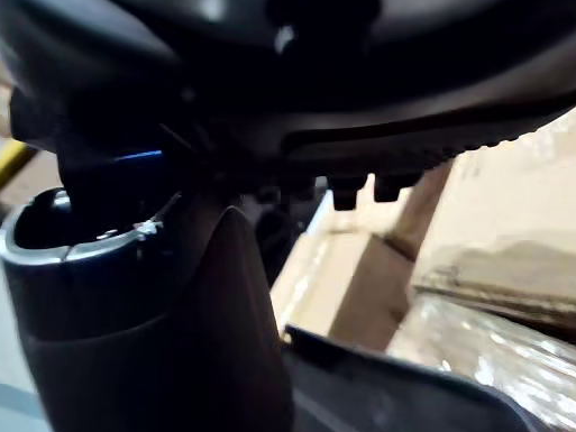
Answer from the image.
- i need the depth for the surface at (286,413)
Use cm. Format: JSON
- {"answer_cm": 7.8}
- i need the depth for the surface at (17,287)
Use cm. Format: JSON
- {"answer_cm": 5.1}
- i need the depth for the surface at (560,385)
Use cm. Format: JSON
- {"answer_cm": 13.5}
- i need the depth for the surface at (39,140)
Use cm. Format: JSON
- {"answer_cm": 6.6}
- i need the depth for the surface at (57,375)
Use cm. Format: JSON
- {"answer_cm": 5.3}
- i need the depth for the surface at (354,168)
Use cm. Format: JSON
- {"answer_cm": 7.4}
